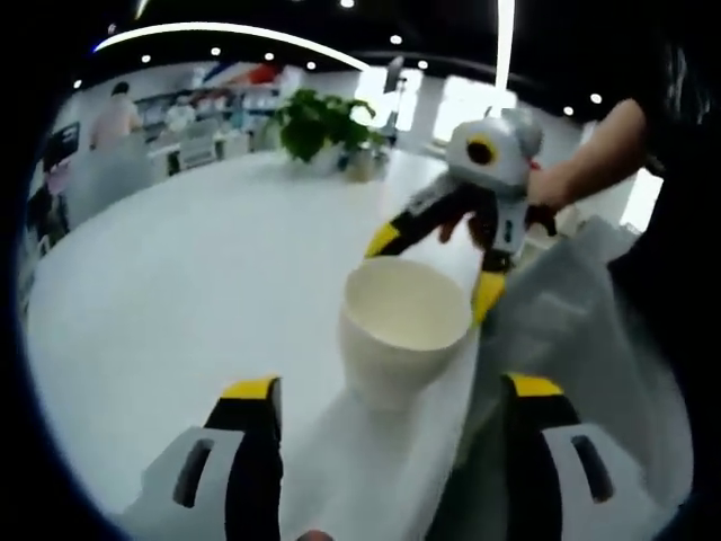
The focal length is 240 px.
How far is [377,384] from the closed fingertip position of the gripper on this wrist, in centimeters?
1.3

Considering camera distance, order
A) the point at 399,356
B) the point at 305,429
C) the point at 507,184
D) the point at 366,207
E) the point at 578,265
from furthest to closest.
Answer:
1. the point at 366,207
2. the point at 578,265
3. the point at 507,184
4. the point at 305,429
5. the point at 399,356

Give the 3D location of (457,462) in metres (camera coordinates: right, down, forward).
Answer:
(0.062, 0.156, 0.151)

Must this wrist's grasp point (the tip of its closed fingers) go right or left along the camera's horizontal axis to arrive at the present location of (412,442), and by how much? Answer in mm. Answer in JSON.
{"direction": "right", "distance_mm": 26}

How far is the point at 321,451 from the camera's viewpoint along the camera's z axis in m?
0.145

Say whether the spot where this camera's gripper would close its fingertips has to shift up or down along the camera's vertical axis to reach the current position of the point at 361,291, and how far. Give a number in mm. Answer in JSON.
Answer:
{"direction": "up", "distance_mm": 42}

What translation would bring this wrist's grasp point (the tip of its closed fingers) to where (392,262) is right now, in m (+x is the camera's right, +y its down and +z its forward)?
(0.008, -0.060, 0.027)

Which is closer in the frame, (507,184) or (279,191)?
(507,184)

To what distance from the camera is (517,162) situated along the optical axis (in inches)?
6.40

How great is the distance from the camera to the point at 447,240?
25.2 centimetres

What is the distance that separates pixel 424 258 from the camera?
0.404 meters

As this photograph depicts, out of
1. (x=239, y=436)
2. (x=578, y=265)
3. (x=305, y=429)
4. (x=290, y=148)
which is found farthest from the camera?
(x=290, y=148)

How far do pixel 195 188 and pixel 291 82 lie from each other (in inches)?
228.88

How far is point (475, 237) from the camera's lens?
0.846 ft

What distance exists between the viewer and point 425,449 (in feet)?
0.525

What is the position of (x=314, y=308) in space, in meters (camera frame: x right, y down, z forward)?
(-0.081, 0.036, 0.269)

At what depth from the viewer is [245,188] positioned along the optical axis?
1.849 feet

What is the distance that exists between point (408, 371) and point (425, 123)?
556.5cm

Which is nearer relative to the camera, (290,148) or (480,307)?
(480,307)

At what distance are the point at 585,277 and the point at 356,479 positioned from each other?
28.6 centimetres

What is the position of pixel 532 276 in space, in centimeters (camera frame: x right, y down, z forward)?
(19.2, -0.1, 27.0)

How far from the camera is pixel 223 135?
6.511ft

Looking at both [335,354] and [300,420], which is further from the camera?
[335,354]

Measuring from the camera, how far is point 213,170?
72.4 cm

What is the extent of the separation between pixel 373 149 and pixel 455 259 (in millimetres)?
494

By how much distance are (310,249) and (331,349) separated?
192 mm

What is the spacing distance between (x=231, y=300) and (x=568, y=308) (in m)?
0.379
